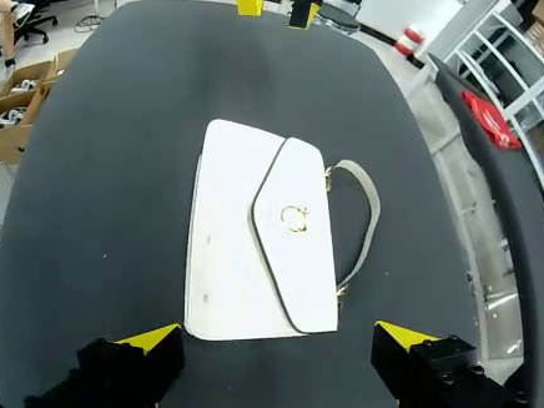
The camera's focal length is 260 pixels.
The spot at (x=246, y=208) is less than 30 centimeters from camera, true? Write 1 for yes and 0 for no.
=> 1
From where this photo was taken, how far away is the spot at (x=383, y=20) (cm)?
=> Roughly 257.0 centimeters from the viewpoint.
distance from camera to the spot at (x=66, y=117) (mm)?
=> About 263 millimeters.
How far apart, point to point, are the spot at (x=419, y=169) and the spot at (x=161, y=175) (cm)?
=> Somewhere around 43.0 centimeters.
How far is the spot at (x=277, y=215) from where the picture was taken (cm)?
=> About 22.4 centimeters.
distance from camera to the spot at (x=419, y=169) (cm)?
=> 43.7 centimeters from the camera.
